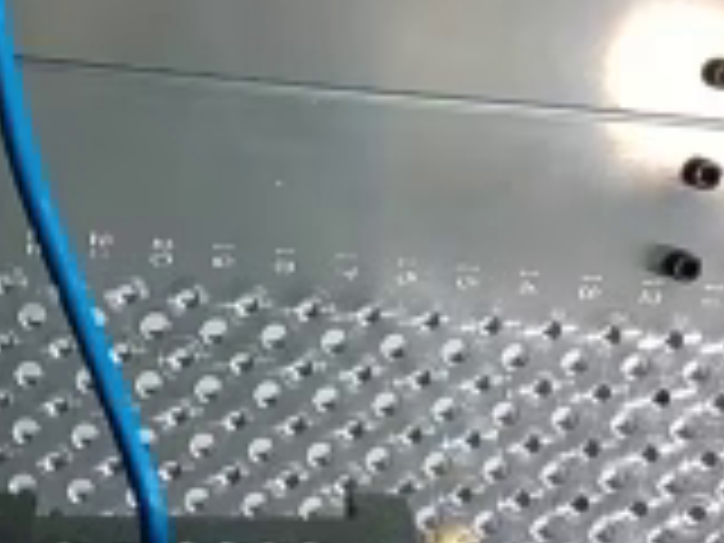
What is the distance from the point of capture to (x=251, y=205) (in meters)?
0.44

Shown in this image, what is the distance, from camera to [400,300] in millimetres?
452

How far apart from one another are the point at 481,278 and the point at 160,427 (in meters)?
0.12

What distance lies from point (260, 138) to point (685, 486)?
189mm

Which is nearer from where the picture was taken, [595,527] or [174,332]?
[174,332]

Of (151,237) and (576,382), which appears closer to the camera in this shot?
(151,237)

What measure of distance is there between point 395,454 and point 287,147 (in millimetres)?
111

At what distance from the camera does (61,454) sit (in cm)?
44.7

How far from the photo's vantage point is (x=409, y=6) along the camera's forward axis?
0.43 metres

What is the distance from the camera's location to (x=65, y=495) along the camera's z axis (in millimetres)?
450

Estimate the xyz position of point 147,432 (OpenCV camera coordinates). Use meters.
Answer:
(-0.071, 0.053, 0.450)

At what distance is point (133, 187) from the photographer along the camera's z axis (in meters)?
0.43

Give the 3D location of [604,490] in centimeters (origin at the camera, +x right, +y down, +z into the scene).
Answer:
(8.2, 7.5, 47.7)

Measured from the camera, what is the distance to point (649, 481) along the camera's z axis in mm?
478

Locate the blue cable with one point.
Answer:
(29,205)

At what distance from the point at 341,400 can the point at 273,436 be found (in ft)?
0.09

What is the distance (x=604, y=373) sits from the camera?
0.47m

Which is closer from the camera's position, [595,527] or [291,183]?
[291,183]
